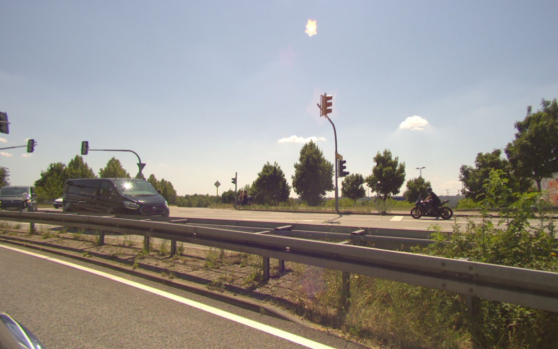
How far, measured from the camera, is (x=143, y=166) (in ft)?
104

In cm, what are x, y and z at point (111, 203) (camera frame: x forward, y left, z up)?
(1178, 615, -104)

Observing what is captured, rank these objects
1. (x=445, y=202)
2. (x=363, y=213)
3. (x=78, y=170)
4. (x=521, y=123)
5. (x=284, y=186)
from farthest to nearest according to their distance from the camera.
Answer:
(x=284, y=186)
(x=78, y=170)
(x=521, y=123)
(x=363, y=213)
(x=445, y=202)

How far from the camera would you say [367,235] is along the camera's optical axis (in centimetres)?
988

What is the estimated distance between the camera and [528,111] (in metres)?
23.8

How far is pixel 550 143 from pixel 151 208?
2515cm

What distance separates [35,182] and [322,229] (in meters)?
53.3

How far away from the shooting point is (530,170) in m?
22.3

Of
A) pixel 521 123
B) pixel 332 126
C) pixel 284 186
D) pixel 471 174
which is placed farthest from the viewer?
pixel 284 186

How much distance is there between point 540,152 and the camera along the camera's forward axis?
22420 mm

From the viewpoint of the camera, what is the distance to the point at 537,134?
2197 centimetres

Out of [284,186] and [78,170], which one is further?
[284,186]

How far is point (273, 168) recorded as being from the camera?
57353 mm

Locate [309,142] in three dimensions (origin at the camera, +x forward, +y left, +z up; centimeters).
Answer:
(4115, -393, 403)

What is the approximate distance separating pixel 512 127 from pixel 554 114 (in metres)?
2.44

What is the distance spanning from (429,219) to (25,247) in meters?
16.1

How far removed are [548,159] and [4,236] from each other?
102ft

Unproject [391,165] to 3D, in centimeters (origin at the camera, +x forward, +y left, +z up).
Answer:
(3864, -1365, 102)

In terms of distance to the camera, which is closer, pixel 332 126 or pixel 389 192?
pixel 332 126

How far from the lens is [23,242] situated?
8.56 m

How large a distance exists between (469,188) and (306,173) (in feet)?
56.0

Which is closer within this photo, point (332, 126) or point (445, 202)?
point (445, 202)

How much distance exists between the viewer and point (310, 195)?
3909 centimetres
